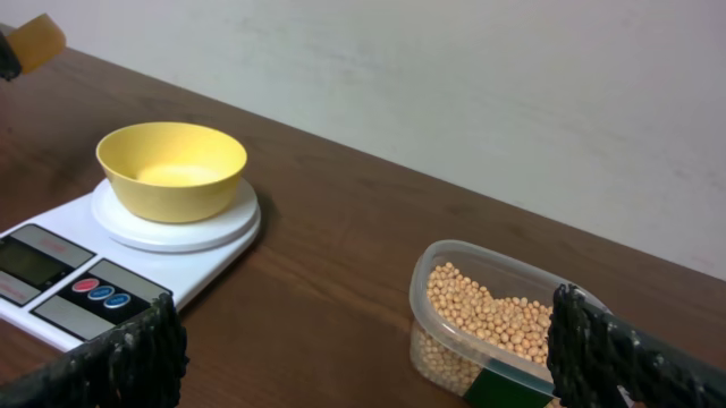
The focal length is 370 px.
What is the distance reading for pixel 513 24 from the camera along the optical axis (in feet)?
1.571

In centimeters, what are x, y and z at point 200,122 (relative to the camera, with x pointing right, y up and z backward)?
(-25.4, 12.6, -58.5)

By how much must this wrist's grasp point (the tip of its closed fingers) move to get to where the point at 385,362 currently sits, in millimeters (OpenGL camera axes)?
(20, -90, -190)

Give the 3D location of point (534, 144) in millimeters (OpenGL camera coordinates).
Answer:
(255, 84, -534)

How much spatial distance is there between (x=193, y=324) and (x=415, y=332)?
0.168 meters

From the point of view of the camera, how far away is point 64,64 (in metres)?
0.685

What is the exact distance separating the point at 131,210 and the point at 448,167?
44.5 cm

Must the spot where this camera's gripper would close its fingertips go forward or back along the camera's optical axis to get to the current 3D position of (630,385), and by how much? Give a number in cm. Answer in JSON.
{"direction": "back", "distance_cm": 3.2}

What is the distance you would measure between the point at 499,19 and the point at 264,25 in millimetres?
354

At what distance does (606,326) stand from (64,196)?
45.8cm

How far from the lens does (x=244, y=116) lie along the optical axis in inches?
25.37

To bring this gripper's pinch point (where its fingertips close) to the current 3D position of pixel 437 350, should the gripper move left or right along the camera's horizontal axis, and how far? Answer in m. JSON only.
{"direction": "right", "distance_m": 0.054}

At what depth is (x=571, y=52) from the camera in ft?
1.551

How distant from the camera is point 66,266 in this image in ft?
0.889

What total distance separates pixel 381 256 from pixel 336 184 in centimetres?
15.2

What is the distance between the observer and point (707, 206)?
50.0cm

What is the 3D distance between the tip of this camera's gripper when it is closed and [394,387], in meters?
0.202

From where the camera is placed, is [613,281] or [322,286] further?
[613,281]

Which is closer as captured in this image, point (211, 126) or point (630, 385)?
point (630, 385)

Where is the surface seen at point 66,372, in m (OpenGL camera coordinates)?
(-0.051, -0.029, -0.063)

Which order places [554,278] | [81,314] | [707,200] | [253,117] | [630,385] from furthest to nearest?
[253,117], [707,200], [554,278], [81,314], [630,385]

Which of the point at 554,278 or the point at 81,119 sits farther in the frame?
the point at 81,119

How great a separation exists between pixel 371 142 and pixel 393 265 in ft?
0.928

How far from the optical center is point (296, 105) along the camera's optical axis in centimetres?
62.7

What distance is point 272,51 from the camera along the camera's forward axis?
0.600m

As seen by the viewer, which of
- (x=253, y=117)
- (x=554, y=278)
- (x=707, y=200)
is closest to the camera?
(x=554, y=278)

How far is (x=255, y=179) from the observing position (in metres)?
0.475
